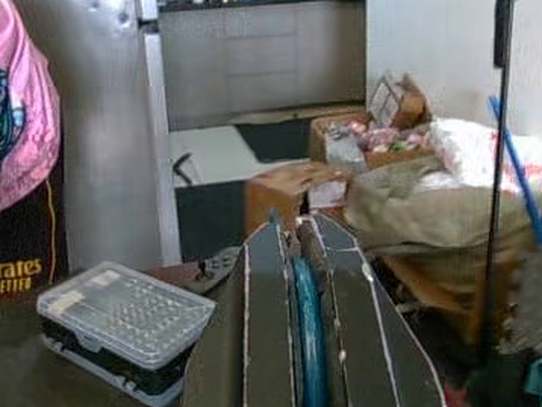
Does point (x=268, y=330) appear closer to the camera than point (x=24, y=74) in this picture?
yep
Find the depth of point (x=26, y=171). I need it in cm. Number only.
97.2
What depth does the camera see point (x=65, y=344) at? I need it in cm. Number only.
53.4
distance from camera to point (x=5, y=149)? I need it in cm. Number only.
93.7
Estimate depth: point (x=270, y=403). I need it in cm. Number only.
7.2
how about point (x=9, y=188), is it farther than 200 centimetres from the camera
nope
